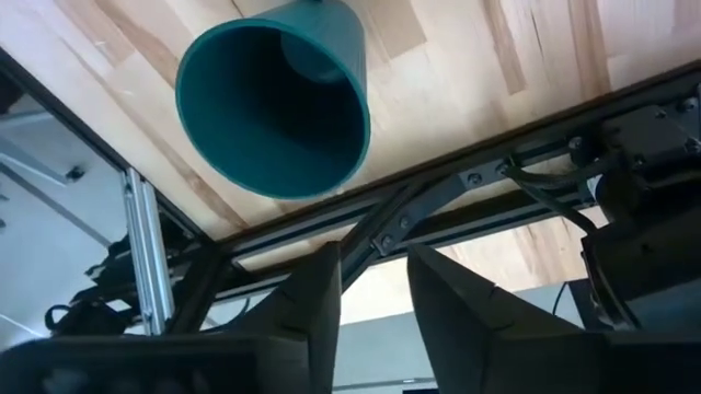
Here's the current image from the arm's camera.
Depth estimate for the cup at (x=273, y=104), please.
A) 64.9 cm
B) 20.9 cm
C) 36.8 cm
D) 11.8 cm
B
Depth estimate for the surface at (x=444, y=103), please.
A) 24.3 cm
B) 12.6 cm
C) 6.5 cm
A
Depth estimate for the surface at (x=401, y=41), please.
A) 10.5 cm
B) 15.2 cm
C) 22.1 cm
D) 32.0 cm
C
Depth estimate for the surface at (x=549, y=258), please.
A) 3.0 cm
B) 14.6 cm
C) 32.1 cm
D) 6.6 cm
C
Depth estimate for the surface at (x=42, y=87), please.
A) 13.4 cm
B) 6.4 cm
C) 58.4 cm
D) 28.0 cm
D
